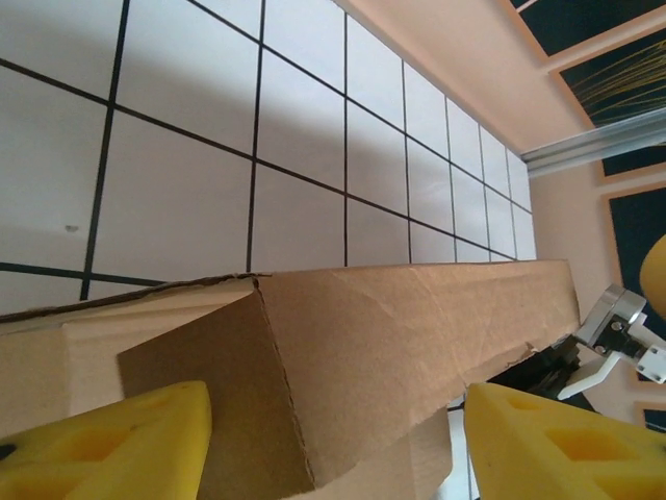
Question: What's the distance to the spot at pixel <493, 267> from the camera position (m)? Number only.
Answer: 0.198

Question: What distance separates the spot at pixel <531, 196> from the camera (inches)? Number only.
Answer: 32.0

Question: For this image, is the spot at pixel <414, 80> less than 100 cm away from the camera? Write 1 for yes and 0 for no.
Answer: 1

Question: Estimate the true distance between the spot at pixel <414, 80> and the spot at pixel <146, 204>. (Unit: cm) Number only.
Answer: 37.9

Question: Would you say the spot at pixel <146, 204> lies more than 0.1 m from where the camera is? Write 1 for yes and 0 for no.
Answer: 1

